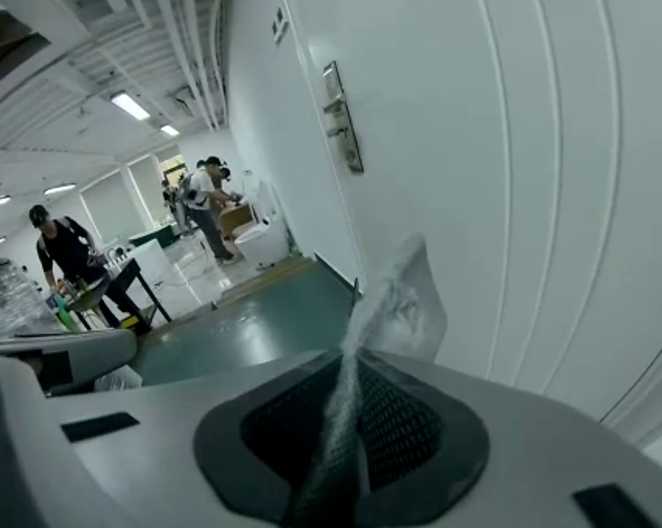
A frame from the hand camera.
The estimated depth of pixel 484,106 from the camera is 27.8 cm.
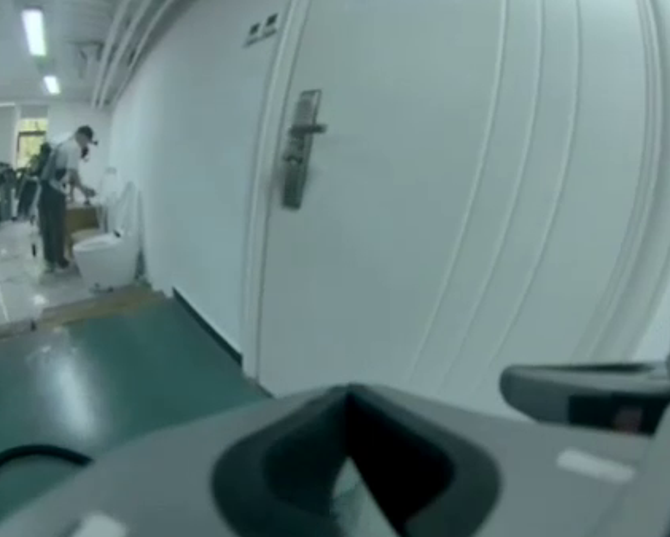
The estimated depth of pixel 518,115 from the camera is 34.9 cm.
